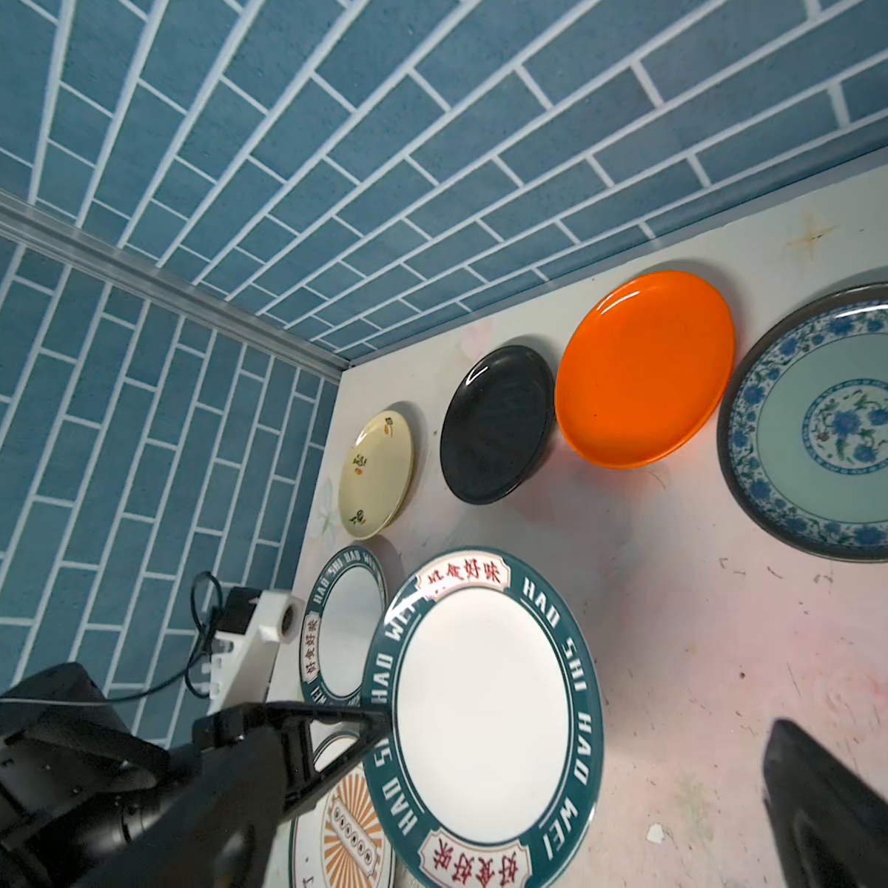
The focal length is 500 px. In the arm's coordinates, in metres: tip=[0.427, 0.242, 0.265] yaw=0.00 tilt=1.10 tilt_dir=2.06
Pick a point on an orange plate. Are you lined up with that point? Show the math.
Orange plate: pixel (647, 362)
Going straight down, the gripper lands at: (831, 727)
Gap right in the image: about -0.065 m
Gap up in the image: about 0.241 m
Image right, in the arm's axes = (cos(yaw), sin(yaw)) = (cos(0.00), sin(0.00)) = (1.000, 0.000)
Image up, in the arm's axes = (-sin(yaw), cos(yaw)) = (0.000, 1.000)
Move = gap right * image right + gap up * image up = -0.065 * (1.000, 0.000) + 0.241 * (0.000, 1.000) = (-0.065, 0.241) m
Goal = tip + move = (0.427, 0.242) + (-0.065, 0.241) = (0.362, 0.483) m
Distance to move = sqrt((-0.065)^2 + 0.241^2) = 0.250 m
Lined up (within 0.02 m)? 0.250 >= 0.02, so no
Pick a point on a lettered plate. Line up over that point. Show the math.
Lettered plate: pixel (485, 772)
Going straight down, the gripper lands at: (831, 727)
Gap right in the image: about -0.166 m
Gap up in the image: about -0.022 m
Image right, in the arm's axes = (cos(yaw), sin(yaw)) = (cos(0.00), sin(0.00)) = (1.000, 0.000)
Image up, in the arm's axes = (-sin(yaw), cos(yaw)) = (0.000, 1.000)
Move = gap right * image right + gap up * image up = -0.166 * (1.000, 0.000) + (-0.022) * (0.000, 1.000) = (-0.166, -0.022) m
Goal = tip + move = (0.427, 0.242) + (-0.166, -0.022) = (0.261, 0.220) m
Distance to move = sqrt((-0.166)^2 + (-0.022)^2) = 0.167 m
Lined up already (within 0.02 m)? 0.167 >= 0.02, so no
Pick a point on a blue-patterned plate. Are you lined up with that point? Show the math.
Blue-patterned plate: pixel (884, 408)
Going straight down, the gripper lands at: (831, 727)
Gap right in the image: about 0.065 m
Gap up in the image: about 0.150 m
Image right, in the arm's axes = (cos(yaw), sin(yaw)) = (cos(0.00), sin(0.00)) = (1.000, 0.000)
Image up, in the arm's axes = (-sin(yaw), cos(yaw)) = (0.000, 1.000)
Move = gap right * image right + gap up * image up = 0.065 * (1.000, 0.000) + 0.150 * (0.000, 1.000) = (0.065, 0.150) m
Goal = tip + move = (0.427, 0.242) + (0.065, 0.150) = (0.492, 0.392) m
Distance to move = sqrt(0.065^2 + 0.150^2) = 0.163 m
Lined up (within 0.02 m)? 0.163 >= 0.02, so no
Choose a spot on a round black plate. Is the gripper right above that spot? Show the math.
Round black plate: pixel (499, 408)
Going straight down, the gripper lands at: (831, 727)
Gap right in the image: about -0.221 m
Gap up in the image: about 0.262 m
Image right, in the arm's axes = (cos(yaw), sin(yaw)) = (cos(0.00), sin(0.00)) = (1.000, 0.000)
Image up, in the arm's axes = (-sin(yaw), cos(yaw)) = (0.000, 1.000)
Move = gap right * image right + gap up * image up = -0.221 * (1.000, 0.000) + 0.262 * (0.000, 1.000) = (-0.221, 0.262) m
Goal = tip + move = (0.427, 0.242) + (-0.221, 0.262) = (0.206, 0.504) m
Distance to move = sqrt((-0.221)^2 + 0.262^2) = 0.343 m
Lined up (within 0.02 m)? 0.343 >= 0.02, so no
